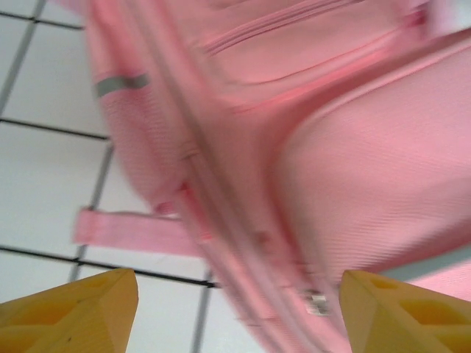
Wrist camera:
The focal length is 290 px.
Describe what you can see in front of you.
A pink bag that looks like a backpack, with straps and zipped seams, is lying on a white tiled floor with dark grout lines. My two yellow gripper fingers show at the bottom corners, and the picture is rather blurry.
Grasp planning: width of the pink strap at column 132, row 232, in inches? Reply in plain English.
roughly 1.1 inches
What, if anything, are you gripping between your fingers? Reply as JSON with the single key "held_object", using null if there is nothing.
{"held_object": null}
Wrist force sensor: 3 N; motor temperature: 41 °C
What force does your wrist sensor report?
3 N
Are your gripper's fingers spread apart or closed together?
Spread apart
